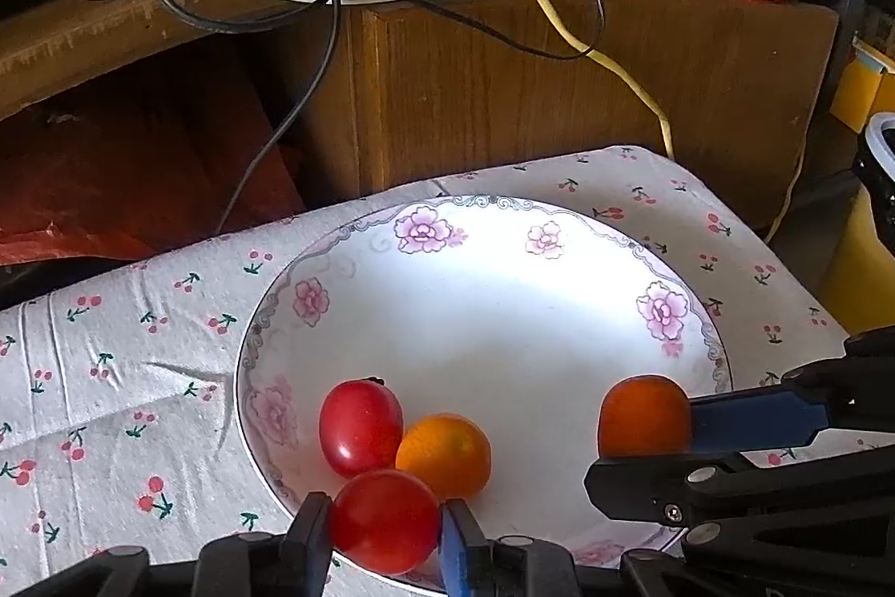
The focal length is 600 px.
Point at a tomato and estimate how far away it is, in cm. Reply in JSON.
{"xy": [385, 518], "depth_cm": 14.2}
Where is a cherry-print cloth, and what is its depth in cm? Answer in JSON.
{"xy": [70, 424], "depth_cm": 23.4}
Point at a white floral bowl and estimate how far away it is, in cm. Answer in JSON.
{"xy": [488, 308], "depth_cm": 25.9}
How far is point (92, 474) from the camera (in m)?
0.218
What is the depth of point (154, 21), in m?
0.188
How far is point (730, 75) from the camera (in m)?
0.343
